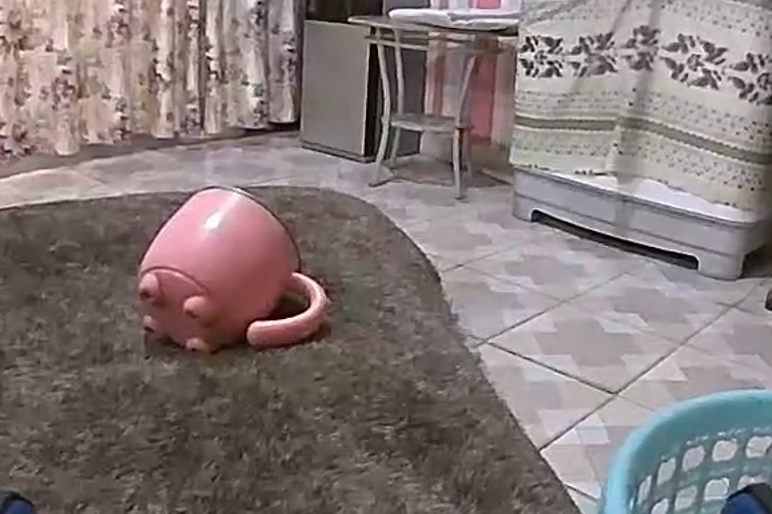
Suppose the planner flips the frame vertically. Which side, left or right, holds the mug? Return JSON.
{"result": "left"}
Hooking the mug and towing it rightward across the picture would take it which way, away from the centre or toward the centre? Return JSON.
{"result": "toward the centre"}
